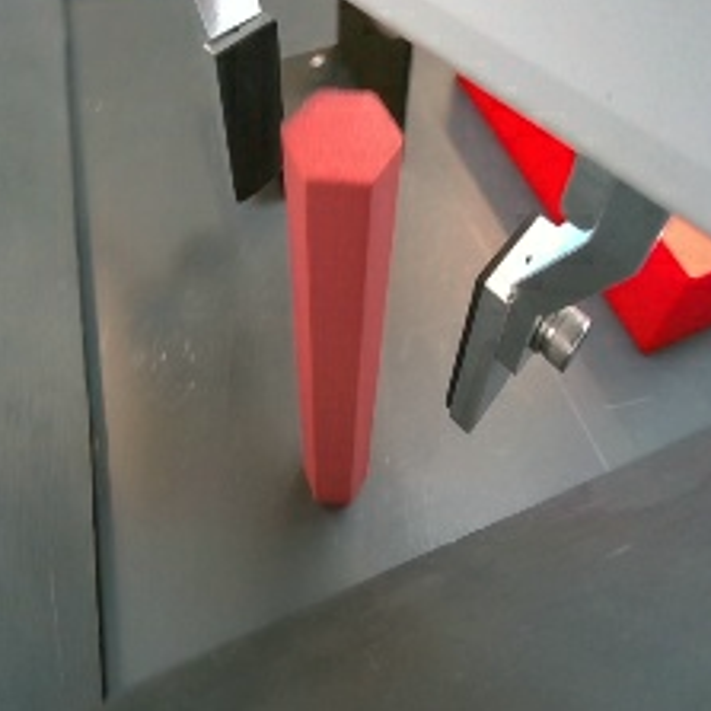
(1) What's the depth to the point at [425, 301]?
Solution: 30.6 centimeters
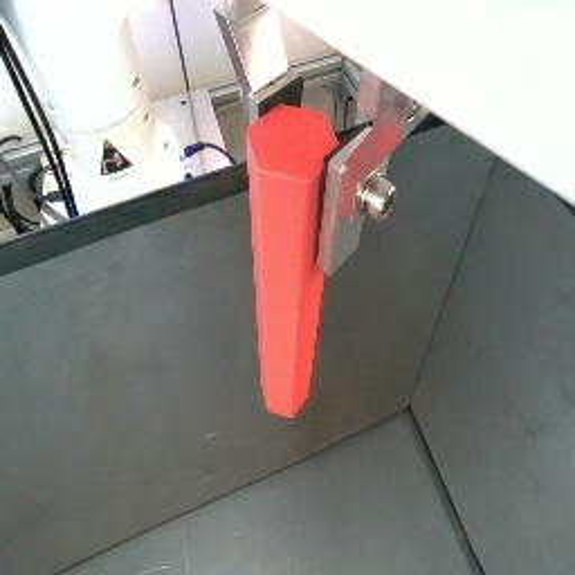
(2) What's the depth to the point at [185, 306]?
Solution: 31.2 centimeters
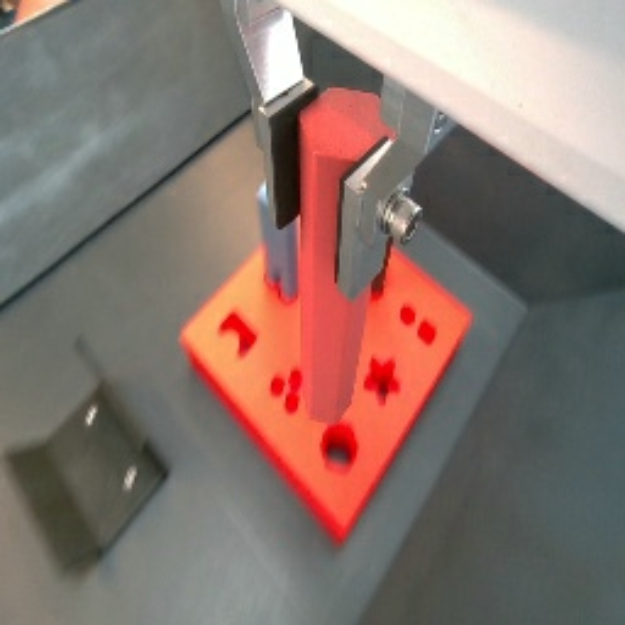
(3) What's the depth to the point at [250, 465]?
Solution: 40.3 centimeters
